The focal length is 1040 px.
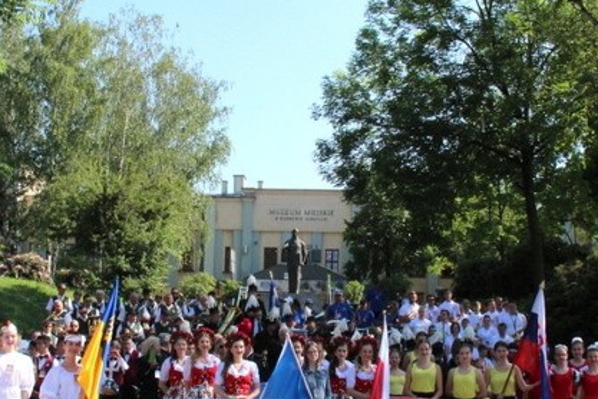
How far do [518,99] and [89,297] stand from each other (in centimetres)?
1531

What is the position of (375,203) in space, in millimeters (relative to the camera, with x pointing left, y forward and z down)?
(-3718, 51482, 177)

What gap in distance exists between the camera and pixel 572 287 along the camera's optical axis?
30177 millimetres

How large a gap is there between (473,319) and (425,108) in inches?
557

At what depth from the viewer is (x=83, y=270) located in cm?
4286

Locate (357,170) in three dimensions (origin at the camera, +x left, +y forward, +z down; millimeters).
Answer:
(-2090, 37403, -1050)

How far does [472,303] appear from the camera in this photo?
24.4 meters

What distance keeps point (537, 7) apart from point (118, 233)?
19.1 meters

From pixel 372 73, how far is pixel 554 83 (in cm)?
686

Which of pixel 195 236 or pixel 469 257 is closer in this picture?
pixel 469 257

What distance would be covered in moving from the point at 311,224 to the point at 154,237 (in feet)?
120

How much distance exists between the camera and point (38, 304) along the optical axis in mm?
36189

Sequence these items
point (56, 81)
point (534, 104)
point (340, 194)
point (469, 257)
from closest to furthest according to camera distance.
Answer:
point (534, 104)
point (469, 257)
point (56, 81)
point (340, 194)

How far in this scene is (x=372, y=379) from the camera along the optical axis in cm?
1403

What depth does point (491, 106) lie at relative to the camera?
34859mm

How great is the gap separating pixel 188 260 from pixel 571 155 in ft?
114

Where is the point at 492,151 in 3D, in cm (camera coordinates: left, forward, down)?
(-650, 3544, -162)

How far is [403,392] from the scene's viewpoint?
14334 mm

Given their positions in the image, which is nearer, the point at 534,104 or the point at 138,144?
the point at 534,104

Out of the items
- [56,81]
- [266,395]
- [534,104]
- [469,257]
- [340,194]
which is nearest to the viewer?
[266,395]

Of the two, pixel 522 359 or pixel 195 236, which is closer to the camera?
pixel 522 359

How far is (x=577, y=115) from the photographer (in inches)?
1335

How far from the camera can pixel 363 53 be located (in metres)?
38.2
